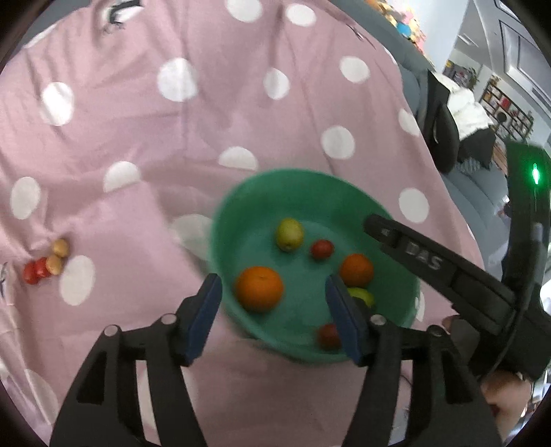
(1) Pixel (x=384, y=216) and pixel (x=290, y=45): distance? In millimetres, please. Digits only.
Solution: 378
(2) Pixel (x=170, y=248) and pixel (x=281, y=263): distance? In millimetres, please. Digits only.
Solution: 127
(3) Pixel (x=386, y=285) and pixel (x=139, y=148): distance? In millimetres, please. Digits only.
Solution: 393
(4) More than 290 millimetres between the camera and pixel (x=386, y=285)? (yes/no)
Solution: No.
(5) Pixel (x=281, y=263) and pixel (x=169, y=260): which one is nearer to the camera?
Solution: pixel (x=169, y=260)
